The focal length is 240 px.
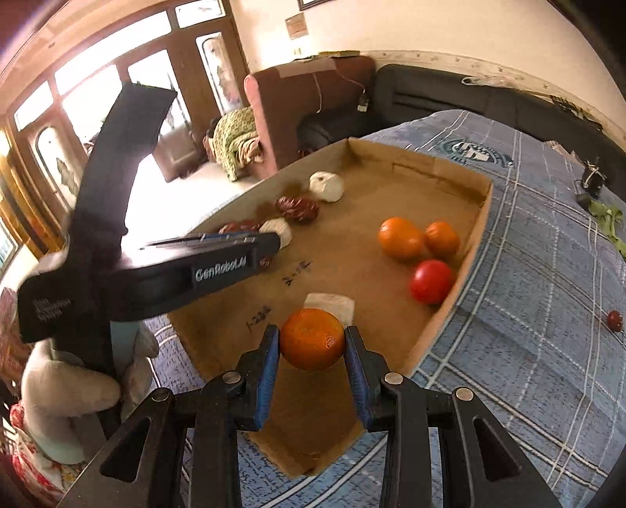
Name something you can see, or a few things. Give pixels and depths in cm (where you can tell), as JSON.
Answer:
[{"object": "blue plaid cloth", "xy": [540, 274]}, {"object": "mandarin", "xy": [312, 338], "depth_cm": 10.5}]

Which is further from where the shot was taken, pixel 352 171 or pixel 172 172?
pixel 172 172

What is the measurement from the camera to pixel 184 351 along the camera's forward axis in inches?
5.97

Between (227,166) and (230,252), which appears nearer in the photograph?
(230,252)

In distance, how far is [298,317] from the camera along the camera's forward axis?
0.11 meters

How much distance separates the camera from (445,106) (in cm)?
94.1

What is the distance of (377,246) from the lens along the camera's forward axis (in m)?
0.20

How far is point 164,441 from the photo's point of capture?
4.6 cm

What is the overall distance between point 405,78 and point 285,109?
30.67 inches

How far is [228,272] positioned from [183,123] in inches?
128.62

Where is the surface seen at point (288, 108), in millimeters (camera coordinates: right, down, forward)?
(-124, -962, 1195)

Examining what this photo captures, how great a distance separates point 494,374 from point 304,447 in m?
0.13

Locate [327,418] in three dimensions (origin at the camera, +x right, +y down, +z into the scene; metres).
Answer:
(0.010, 0.084, 0.118)

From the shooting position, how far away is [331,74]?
1.14 meters

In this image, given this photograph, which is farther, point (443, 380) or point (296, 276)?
point (296, 276)

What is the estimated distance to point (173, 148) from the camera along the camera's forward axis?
2.41 meters

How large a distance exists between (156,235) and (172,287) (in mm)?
2119

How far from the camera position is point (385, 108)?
1227 millimetres
